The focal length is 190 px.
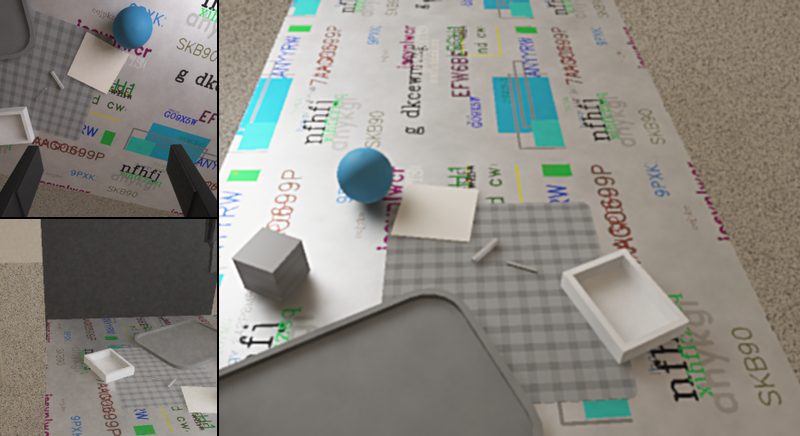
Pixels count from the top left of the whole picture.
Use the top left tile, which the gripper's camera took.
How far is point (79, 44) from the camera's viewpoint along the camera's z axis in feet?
1.194

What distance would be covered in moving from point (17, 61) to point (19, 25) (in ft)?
0.220

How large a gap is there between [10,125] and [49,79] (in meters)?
0.143

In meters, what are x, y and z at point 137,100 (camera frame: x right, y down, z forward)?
(0.063, -0.017, 0.420)

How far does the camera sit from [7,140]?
1.410 ft

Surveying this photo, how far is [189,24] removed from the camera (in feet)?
1.179

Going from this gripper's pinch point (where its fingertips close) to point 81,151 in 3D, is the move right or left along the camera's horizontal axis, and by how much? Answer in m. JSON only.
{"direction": "left", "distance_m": 0.065}

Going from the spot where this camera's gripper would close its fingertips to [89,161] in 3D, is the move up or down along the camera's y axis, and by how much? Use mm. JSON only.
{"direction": "down", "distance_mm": 101}

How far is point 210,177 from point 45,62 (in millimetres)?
506

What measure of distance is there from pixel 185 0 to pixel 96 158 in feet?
1.243

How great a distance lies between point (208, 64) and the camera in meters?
0.394

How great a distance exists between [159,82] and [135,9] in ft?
0.518

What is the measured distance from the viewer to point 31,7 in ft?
1.093

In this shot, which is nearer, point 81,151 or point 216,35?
point 216,35

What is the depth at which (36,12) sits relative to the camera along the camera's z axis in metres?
0.337

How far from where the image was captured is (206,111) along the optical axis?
0.441m

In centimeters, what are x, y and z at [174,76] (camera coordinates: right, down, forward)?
(13.4, -6.6, 40.1)

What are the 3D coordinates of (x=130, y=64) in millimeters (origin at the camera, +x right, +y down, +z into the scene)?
(42, -86, 386)

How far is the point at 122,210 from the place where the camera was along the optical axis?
1.784 metres

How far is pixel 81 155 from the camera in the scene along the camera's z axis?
1.566ft

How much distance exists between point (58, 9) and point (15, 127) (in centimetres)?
26.7

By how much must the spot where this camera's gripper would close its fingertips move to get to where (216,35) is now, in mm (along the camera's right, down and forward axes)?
(203, -170, 243)
